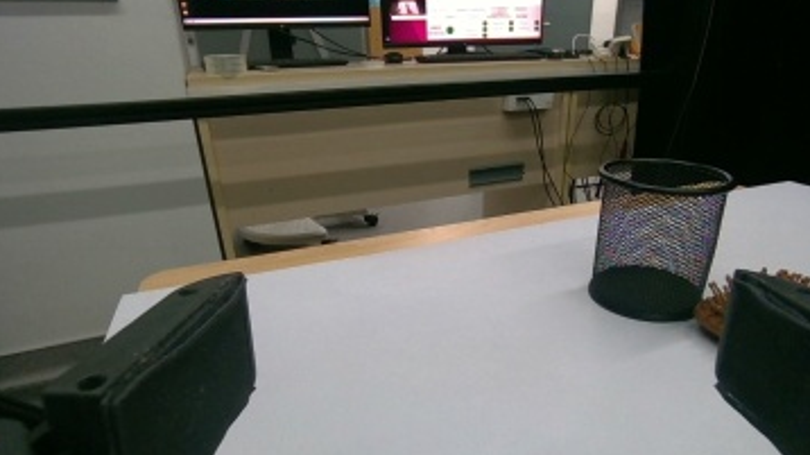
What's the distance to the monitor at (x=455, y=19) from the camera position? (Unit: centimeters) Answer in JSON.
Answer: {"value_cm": 174.5}
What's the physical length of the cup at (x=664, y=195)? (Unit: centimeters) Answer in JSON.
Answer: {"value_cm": 12.4}
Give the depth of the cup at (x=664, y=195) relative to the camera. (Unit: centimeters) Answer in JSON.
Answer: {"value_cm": 31.1}
